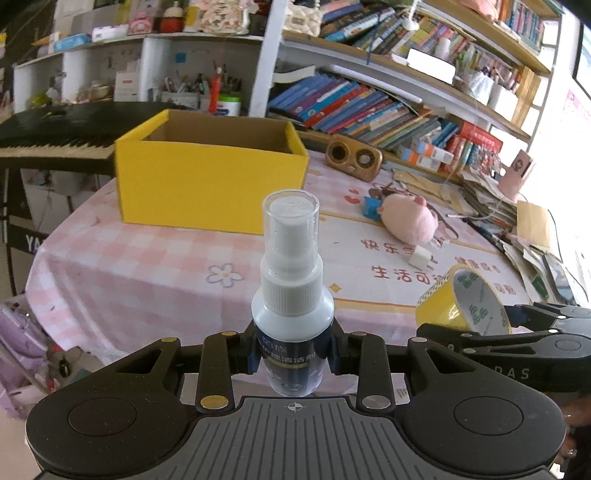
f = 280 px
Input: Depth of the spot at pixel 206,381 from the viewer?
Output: 6.8 cm.
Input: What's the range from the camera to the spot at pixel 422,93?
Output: 77.2 cm.
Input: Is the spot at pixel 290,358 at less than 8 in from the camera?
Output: Yes.
